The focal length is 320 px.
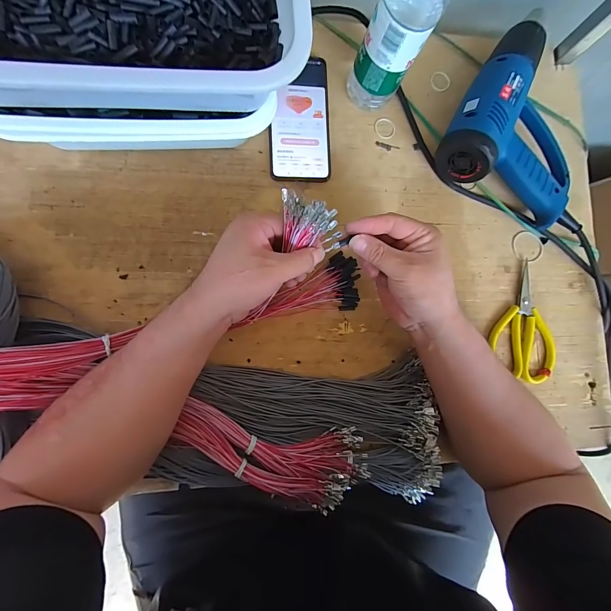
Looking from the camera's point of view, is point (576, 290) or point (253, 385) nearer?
point (253, 385)

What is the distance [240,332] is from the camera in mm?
384

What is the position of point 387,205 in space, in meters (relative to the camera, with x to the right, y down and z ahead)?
(0.110, -0.134, 0.424)

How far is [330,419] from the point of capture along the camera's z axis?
0.374 meters

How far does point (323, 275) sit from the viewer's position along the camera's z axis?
1.296 feet

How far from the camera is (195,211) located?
1.272ft

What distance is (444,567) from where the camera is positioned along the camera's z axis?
1.430 feet

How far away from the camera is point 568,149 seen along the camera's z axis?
0.474 meters

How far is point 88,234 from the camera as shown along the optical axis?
366 millimetres

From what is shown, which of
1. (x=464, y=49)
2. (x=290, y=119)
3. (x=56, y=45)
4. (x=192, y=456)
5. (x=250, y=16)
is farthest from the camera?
(x=464, y=49)

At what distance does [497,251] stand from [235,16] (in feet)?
1.353

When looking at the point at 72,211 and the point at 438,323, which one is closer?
the point at 438,323

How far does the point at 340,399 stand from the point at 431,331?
132 millimetres

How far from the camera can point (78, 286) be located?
362 mm

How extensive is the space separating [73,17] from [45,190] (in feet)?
0.616

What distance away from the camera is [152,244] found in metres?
0.376

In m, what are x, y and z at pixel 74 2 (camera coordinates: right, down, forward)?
(-0.179, -0.235, 0.245)

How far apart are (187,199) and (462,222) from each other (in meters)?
0.365

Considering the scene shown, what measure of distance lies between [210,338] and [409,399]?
255mm

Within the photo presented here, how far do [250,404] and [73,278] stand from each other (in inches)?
9.74

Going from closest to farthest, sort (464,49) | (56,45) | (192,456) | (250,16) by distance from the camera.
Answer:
(56,45) < (250,16) < (192,456) < (464,49)

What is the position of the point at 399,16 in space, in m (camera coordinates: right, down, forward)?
(0.093, -0.284, 0.310)
